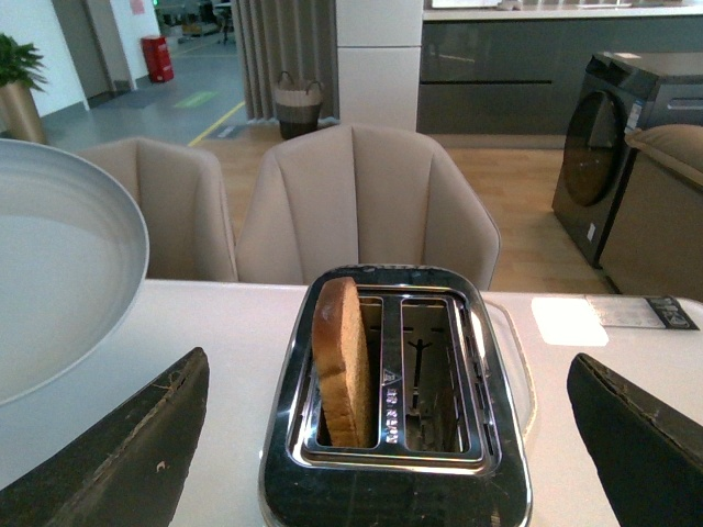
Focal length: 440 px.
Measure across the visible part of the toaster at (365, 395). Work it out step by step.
Actual span ≈ 15.5 cm
Edges: (275, 395), (511, 395)
Span in the image = 511 - 275 = 236 px
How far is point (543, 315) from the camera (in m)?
0.650
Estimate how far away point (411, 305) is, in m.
0.373
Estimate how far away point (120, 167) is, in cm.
85.2
